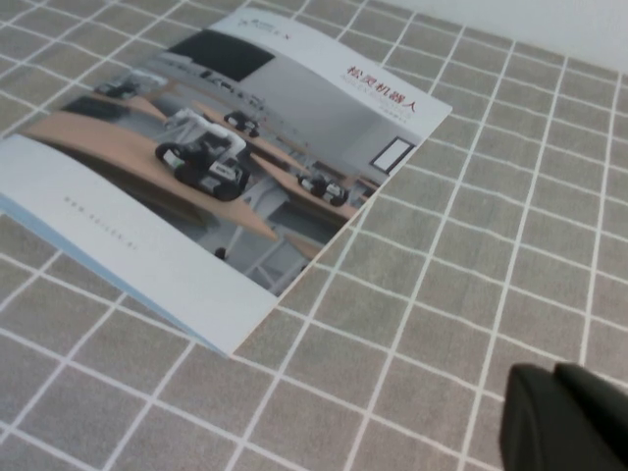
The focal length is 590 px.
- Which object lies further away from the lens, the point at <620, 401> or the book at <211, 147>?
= book at <211, 147>
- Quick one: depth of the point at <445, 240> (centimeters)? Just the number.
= 36.9
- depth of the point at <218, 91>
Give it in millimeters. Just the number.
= 427
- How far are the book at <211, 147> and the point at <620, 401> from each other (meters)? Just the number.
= 0.325
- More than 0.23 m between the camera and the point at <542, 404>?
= nope
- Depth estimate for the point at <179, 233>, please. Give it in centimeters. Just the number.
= 34.0
